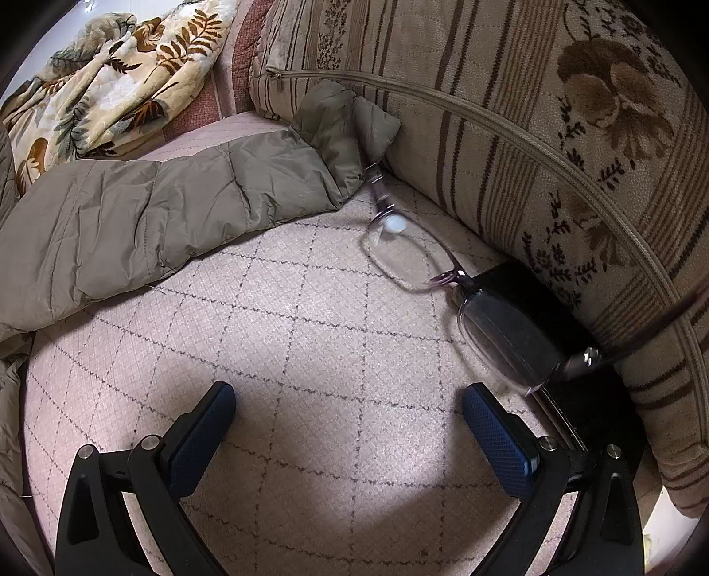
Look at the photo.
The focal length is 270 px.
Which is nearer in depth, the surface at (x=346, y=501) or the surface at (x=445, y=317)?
the surface at (x=346, y=501)

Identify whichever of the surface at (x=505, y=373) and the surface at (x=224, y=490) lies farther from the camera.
the surface at (x=505, y=373)

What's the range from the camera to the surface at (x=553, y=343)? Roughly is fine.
approx. 116 mm

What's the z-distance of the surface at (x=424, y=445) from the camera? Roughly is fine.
approx. 100 mm

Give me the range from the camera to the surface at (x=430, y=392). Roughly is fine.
approx. 114 mm

